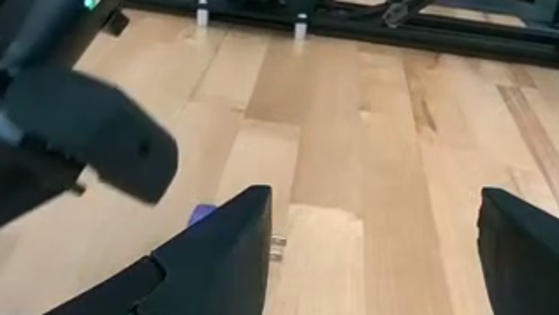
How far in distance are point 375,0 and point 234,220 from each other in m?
0.673

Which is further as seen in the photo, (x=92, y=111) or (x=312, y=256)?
(x=312, y=256)

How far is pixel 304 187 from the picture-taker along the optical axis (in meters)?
0.391

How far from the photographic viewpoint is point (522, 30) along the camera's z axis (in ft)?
2.208

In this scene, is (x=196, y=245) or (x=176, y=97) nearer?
(x=196, y=245)

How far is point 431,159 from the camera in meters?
0.438

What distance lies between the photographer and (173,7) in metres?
0.643

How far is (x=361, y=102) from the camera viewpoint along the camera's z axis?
0.506 m

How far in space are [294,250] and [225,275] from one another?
266 mm

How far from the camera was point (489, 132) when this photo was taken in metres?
0.485

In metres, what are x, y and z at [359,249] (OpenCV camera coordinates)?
(0.049, 0.054, 0.344)

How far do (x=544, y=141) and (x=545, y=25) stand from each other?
28.7cm

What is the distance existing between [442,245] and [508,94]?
10.68 inches

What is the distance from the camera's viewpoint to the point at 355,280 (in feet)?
1.055

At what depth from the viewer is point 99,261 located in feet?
1.045

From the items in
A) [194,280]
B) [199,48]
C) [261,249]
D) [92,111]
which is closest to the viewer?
[194,280]

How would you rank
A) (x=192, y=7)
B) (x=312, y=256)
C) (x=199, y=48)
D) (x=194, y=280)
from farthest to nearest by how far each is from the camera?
(x=192, y=7) > (x=199, y=48) > (x=312, y=256) > (x=194, y=280)

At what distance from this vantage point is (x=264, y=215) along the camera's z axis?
0.095 m

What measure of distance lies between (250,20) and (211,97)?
0.590 ft

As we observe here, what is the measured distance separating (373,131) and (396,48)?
200 mm

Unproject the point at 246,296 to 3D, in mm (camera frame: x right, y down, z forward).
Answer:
(-5, 21, 88)

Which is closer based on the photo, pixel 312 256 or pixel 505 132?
pixel 312 256

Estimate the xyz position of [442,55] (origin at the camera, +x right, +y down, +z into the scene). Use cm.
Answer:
(18.6, -11.6, 63.0)
